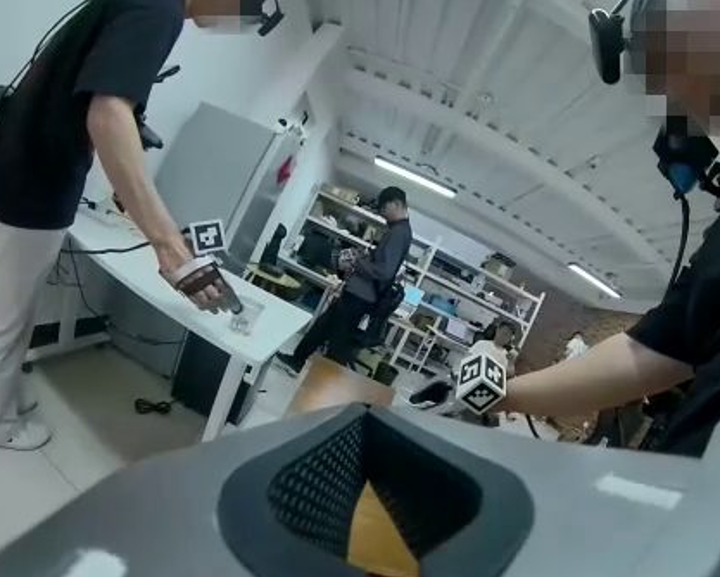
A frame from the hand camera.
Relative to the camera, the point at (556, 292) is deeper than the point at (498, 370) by 3.7 m.
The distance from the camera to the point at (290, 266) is 3.4 m.
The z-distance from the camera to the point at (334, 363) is 0.8 m.
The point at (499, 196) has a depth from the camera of 3.4 m.
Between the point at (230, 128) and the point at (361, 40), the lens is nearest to the point at (230, 128).
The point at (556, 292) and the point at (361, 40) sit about 4.9 m from each other.
